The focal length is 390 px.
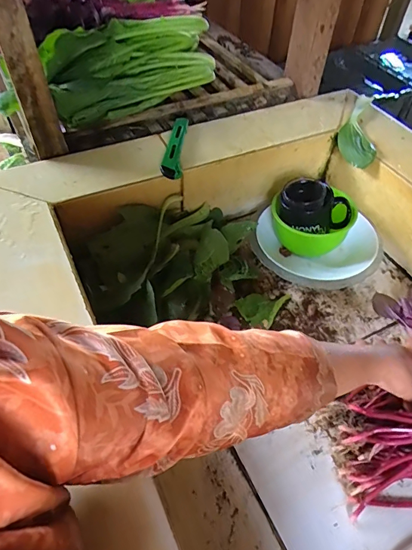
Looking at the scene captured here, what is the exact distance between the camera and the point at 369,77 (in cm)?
206.3

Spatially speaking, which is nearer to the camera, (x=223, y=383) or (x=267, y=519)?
(x=223, y=383)

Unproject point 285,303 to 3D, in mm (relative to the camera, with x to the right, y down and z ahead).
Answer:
(125, 46, 614)

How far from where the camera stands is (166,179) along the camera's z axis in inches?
23.43

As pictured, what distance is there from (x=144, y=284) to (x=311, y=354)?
28.1cm

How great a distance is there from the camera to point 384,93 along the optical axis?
1.994m

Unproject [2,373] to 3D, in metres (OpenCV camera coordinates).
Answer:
(-0.087, 0.042, 0.166)

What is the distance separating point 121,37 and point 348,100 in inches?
16.73

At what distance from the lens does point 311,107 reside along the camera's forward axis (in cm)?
71.0

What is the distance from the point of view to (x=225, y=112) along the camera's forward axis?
2.234ft

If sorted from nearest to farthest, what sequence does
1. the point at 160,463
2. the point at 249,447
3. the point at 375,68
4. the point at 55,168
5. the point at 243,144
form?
1. the point at 160,463
2. the point at 249,447
3. the point at 55,168
4. the point at 243,144
5. the point at 375,68

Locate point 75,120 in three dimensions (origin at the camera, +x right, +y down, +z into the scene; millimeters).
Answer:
(-206, -244, 611)

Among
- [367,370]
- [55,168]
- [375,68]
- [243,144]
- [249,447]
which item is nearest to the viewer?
[367,370]

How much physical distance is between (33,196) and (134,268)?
0.179 meters

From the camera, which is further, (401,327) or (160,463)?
(401,327)

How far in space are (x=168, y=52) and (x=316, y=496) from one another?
75.5 cm

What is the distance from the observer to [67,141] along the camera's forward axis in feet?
1.939

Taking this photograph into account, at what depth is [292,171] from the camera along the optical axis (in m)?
0.710

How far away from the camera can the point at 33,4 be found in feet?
2.013

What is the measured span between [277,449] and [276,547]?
101 mm

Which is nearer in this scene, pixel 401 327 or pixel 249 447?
pixel 249 447

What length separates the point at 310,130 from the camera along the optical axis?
0.658 metres
